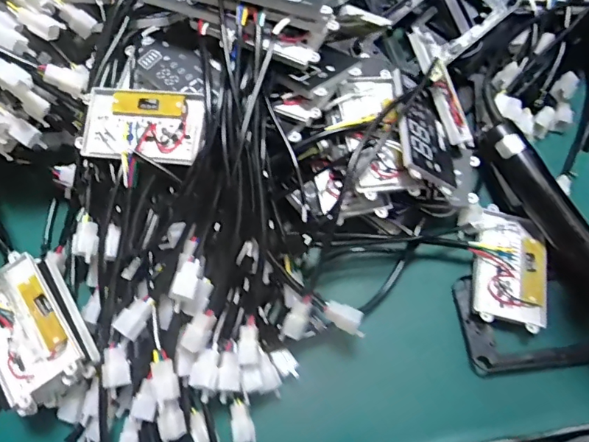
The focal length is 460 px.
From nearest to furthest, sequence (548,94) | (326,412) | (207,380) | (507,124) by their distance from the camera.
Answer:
(207,380) < (326,412) < (507,124) < (548,94)

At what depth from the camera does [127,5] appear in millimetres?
438

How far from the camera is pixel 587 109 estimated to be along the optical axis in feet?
1.669

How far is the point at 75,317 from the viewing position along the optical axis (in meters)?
0.388

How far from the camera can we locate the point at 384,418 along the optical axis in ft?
1.298

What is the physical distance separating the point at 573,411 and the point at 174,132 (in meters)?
0.422

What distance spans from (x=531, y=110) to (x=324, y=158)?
24.1cm

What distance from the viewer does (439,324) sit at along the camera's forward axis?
1.387 ft

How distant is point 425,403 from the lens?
0.402 meters

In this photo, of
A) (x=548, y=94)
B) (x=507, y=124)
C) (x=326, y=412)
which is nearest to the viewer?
(x=326, y=412)

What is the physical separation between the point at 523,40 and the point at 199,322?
44.8 cm

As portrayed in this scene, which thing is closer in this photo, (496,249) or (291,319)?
(291,319)

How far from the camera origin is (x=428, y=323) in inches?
16.71

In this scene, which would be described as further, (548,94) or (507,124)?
(548,94)

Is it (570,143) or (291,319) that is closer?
(291,319)

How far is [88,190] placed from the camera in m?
0.413

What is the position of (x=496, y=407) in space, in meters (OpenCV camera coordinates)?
(0.180, 0.167, 0.400)

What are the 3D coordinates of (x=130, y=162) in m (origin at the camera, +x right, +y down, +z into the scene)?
(-0.138, -0.049, 0.393)

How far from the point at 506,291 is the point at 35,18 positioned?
1.542 ft

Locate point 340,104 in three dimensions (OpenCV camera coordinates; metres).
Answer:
(0.040, -0.102, 0.408)

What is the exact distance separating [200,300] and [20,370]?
14.3 centimetres

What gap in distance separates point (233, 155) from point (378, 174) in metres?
0.121

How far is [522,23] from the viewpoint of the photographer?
19.99 inches
